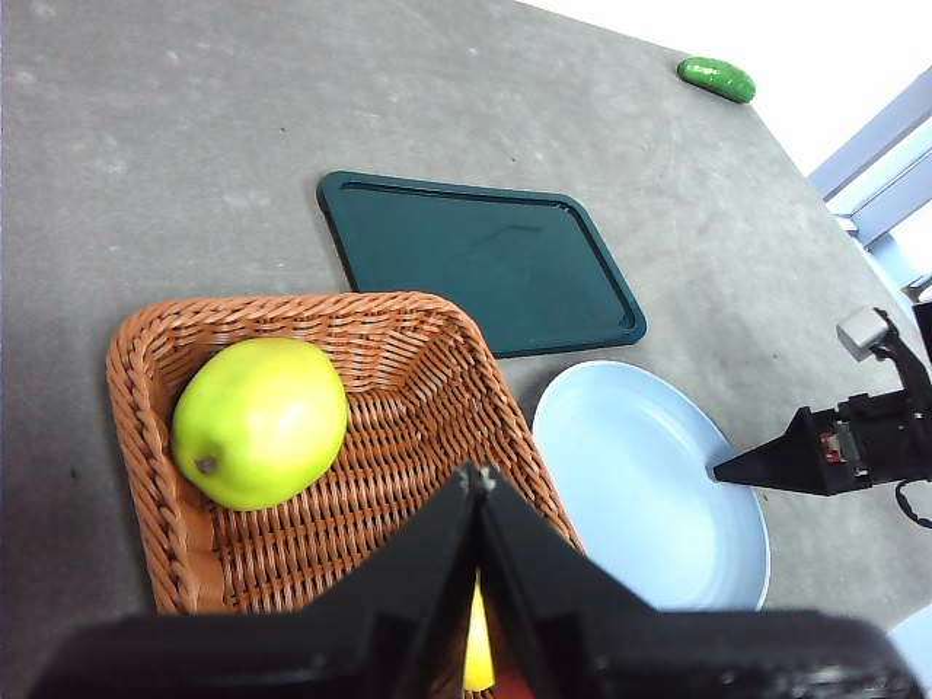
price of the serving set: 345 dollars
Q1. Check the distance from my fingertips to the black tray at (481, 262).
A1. ~40.5 cm.

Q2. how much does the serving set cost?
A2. 345 dollars

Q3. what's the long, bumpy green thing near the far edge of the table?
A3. it looks like a cucumber.

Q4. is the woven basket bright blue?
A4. no, the woven basket is an orange-brown colour.

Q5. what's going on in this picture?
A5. a gripper is over a woven basket holding a round green fruit and something yellow, with a dark tray, a pale blue plate, a cucumber and another black gripper also around on a grey surface.

